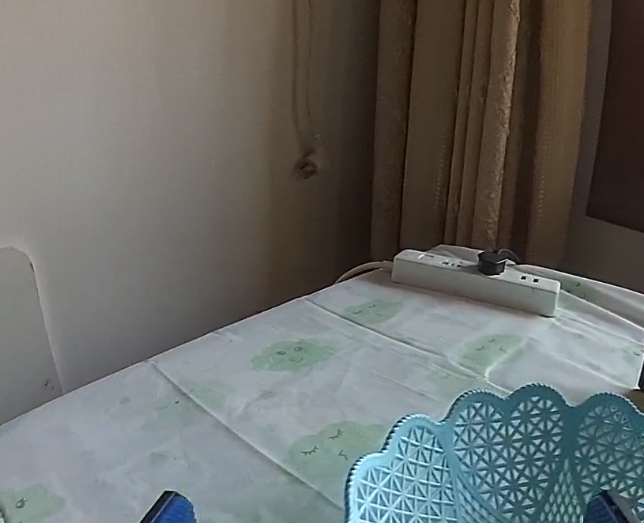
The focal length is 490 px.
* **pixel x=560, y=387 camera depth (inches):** 13.3
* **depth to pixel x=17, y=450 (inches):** 10.2
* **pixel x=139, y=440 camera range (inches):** 10.9
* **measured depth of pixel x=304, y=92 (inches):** 31.1
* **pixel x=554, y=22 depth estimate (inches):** 25.9
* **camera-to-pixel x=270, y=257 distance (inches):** 32.4
